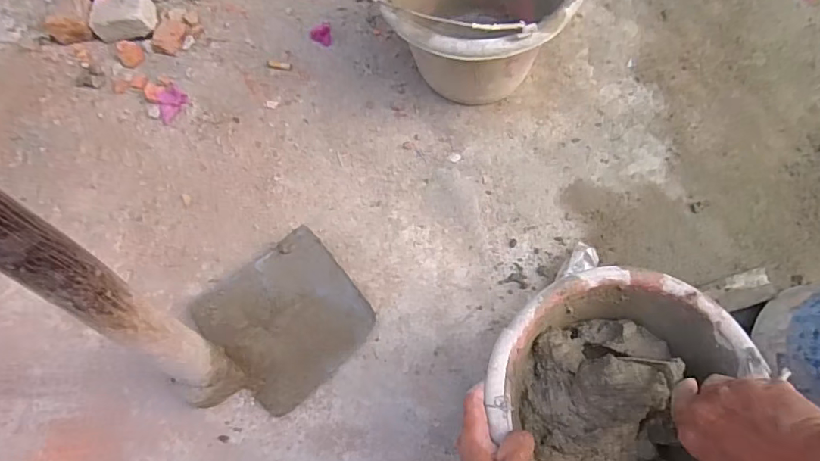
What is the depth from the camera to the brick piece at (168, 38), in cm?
72.1
